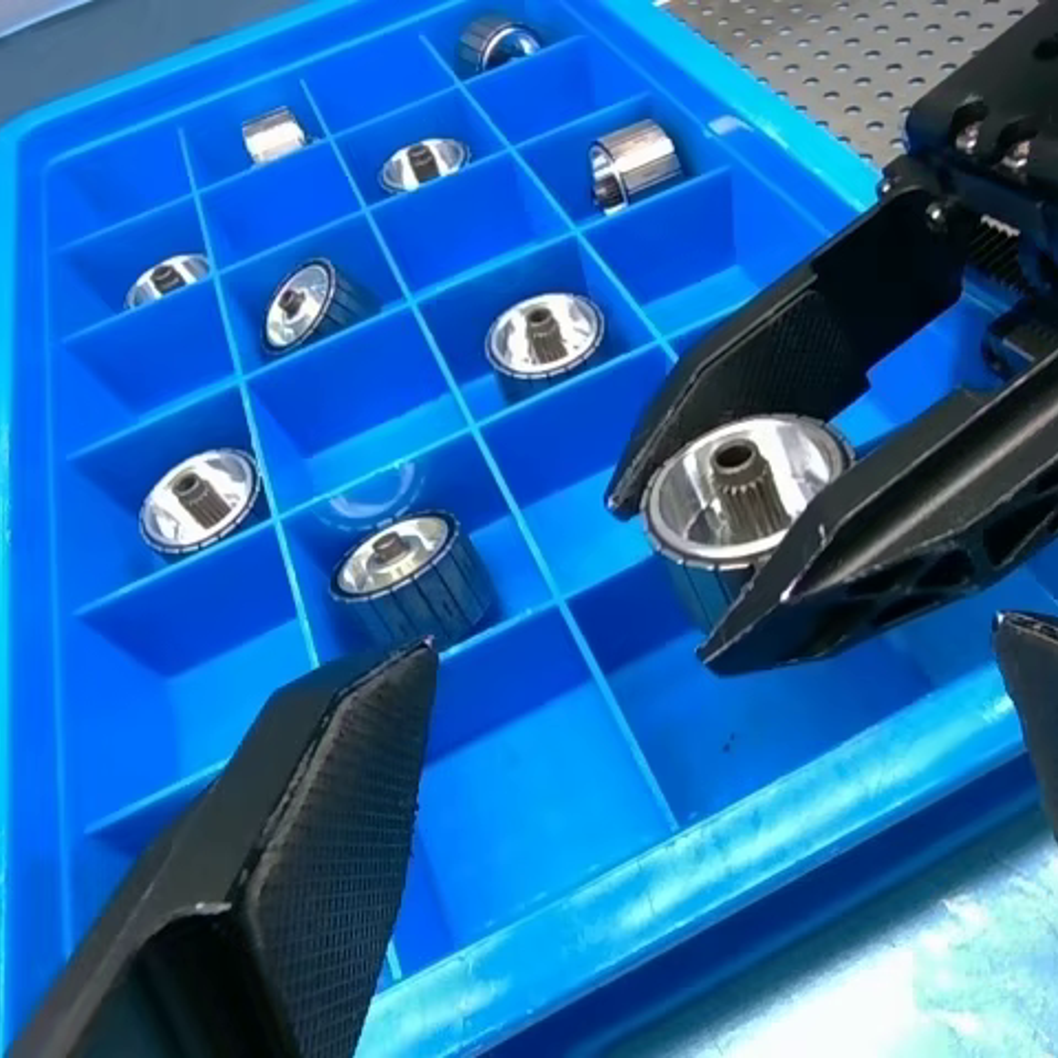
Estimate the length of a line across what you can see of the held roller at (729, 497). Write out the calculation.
Actual size ≈ 3.7 cm
Opposite edges: (670, 567), (798, 418)
Size in the image = √((798 − 670)² + (567 − 418)²) = 196 px
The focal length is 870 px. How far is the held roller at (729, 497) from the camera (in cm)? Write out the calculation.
Distance from the camera = focal length × actual size / size in the image = 870 × 3.7 / 196 = 16.4 cm
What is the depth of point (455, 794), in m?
0.201
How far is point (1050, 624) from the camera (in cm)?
9.7
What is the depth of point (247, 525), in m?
0.225
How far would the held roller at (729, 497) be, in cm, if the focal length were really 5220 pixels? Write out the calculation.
Distance from the camera = focal length × actual size / size in the image = 5220 × 3.7 / 196 = 98.5 cm
